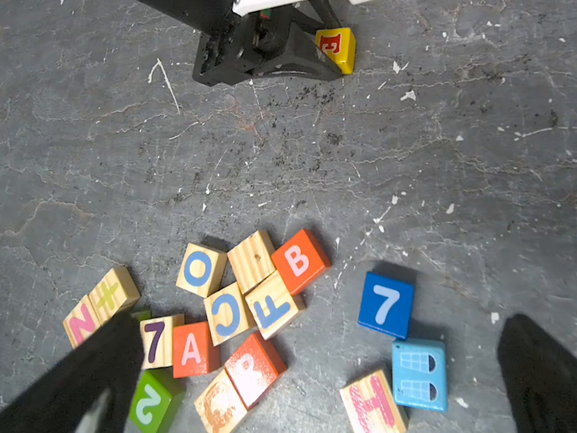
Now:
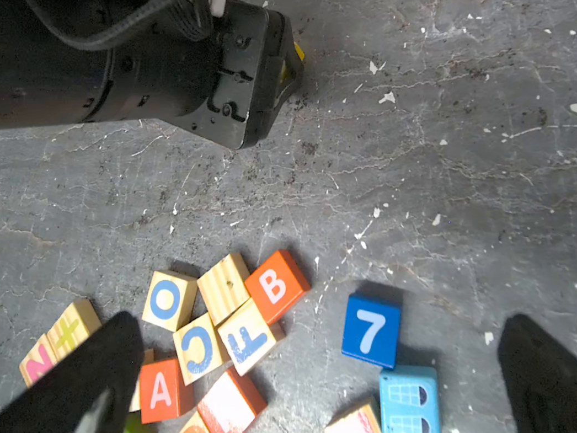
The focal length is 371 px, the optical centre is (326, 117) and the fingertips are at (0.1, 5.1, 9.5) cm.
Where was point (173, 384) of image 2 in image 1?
[203, 344]
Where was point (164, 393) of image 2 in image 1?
[194, 352]
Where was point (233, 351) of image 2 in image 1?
[258, 317]
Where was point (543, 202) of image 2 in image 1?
[551, 196]
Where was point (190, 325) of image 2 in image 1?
[219, 292]
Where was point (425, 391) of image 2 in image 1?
[434, 359]
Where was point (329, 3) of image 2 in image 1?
[357, 7]
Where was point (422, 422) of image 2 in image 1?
[430, 386]
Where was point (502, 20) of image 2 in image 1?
[519, 28]
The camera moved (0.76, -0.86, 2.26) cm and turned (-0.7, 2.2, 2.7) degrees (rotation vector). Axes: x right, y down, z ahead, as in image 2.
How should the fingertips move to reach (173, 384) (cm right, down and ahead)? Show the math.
In image 1: (203, 344)
Lens distortion: small
With the camera's turn undone = (203, 344) rotated by (0.7, -2.2, -2.7) degrees = (199, 347)
Disparity in y = 347 - 384 = -37 px
Pixels from centre = 347 - 117 = 230 px
Depth = (focal length * move down - pixels from centre * move ahead) / disparity = (371 * (-0.86) - 230 * 2.26) / (-37) = (-319.06 - 519.8) / (-37) = -838.86 / (-37) = 22.7 cm
Right of the camera ~ -9.3 cm
Down from the camera ~ 15.3 cm
From the fingertips = (right, down, depth) - fingertips = (-9.3, 15.3, 22.7) - (0.1, 5.1, 9.5) = (-9.4, 10.2, 13.2) cm
Between the fingers? no
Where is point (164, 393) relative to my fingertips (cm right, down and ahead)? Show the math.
In image 1: (194, 352)
Lens distortion: small
With the camera's turn undone = (194, 352) rotated by (0.7, -2.2, -2.7) degrees = (190, 355)
Disparity in y = 355 - 393 = -38 px
Pixels from centre = 355 - 117 = 238 px
Depth = (focal length * move down - pixels from centre * move ahead) / disparity = (371 * (-0.86) - 238 * 2.26) / (-38) = (-319.06 - 537.88) / (-38) = -856.94 / (-38) = 22.6 cm
Right of the camera ~ -9.9 cm
Down from the camera ~ 15.7 cm
From the fingertips = (right, down, depth) - fingertips = (-9.9, 15.7, 22.6) - (0.1, 5.1, 9.5) = (-10.0, 10.6, 13.1) cm
Between the fingers? no
